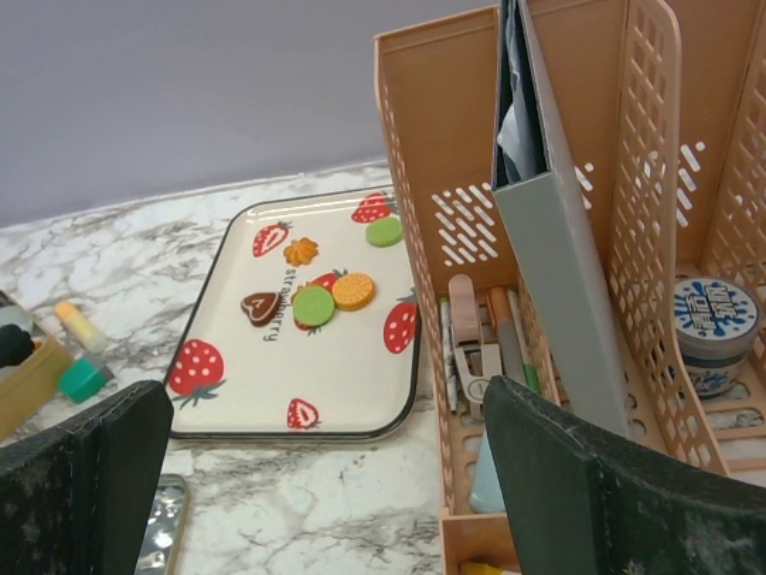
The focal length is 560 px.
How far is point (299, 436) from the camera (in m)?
0.50
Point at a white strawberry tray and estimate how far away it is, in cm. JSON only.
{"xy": [279, 378], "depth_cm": 55.5}
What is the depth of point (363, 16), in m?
0.64
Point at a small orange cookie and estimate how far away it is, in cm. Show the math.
Pixel: (356, 289)
Endpoints: (335, 297), (374, 284)
Size in pixels = sqrt((374 - 335)^2 + (297 - 284)^2) = 41 px
Actual size: about 4.4 cm
Depth = focal length * actual size / size in pixels = 560 * 4.4 / 41 = 60.1 cm
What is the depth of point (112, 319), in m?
0.70
